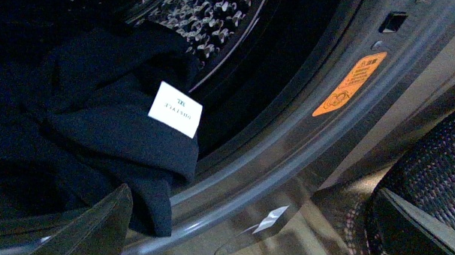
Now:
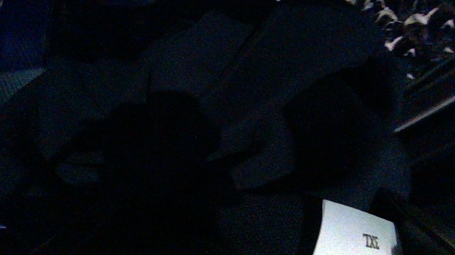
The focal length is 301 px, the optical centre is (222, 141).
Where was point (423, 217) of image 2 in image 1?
on the gripper
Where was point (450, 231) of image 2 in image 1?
on the gripper
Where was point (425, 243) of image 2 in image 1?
on the gripper
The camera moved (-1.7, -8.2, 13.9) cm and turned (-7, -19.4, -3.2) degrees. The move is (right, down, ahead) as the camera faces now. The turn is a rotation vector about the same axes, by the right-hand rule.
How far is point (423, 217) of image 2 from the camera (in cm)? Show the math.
Same point in image 1: it moves with the camera, so can't triangulate
Depth ≈ 8.2 cm
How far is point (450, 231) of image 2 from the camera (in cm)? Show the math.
Same point in image 1: it moves with the camera, so can't triangulate
Depth ≈ 7.7 cm
